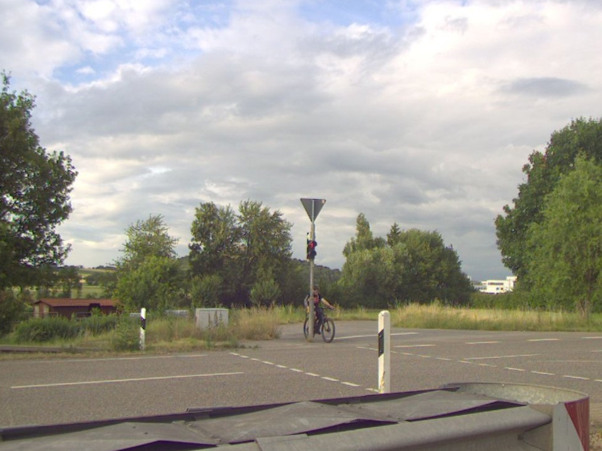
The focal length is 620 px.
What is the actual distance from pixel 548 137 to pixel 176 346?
32.5 m

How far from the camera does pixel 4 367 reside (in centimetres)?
1051

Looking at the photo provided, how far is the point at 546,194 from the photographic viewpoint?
3357 cm

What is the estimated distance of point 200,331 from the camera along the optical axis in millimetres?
18436

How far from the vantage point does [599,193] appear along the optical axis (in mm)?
33653

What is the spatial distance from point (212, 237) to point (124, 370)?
2666 inches

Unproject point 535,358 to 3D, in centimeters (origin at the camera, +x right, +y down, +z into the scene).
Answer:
(483, 266, 1304)

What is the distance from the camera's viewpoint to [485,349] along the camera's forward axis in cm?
1518

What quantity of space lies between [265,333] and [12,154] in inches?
351

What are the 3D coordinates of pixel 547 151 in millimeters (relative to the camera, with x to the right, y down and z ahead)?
(15277, -4351, 40119)

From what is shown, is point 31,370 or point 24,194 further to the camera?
point 24,194

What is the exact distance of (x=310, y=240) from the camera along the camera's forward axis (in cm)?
1936

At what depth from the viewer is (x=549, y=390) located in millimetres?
8810

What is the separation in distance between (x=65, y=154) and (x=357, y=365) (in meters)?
10.2

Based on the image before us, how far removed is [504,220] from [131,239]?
44.9 meters

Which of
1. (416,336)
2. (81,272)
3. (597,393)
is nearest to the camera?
(597,393)

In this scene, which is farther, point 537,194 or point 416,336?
point 537,194

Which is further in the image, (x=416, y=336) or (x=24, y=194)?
(x=416, y=336)

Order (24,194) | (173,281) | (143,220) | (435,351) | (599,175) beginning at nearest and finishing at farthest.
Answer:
(435,351) → (24,194) → (599,175) → (173,281) → (143,220)

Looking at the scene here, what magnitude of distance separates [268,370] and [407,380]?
247 cm

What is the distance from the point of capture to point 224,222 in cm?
7898

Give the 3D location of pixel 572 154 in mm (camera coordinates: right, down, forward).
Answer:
(14334, -3554, 34287)

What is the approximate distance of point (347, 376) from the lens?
10.0m
